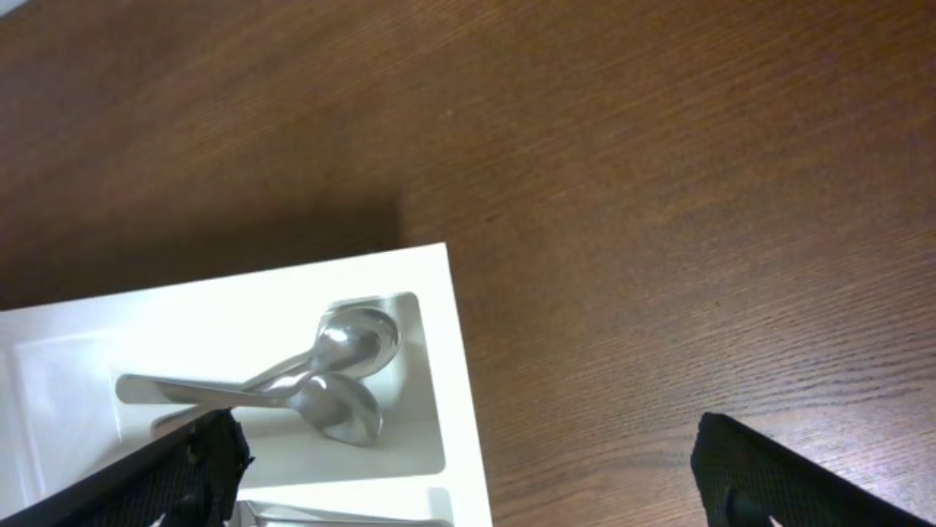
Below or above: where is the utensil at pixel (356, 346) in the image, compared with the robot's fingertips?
above
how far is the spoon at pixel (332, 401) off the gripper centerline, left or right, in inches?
left: 3.0 in
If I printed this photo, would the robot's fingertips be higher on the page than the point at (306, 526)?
yes
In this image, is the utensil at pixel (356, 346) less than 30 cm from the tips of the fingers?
yes
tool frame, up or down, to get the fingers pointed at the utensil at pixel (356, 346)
down
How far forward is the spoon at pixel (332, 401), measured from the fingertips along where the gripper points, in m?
0.145 m
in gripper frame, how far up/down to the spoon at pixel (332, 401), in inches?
down: 4.6 in
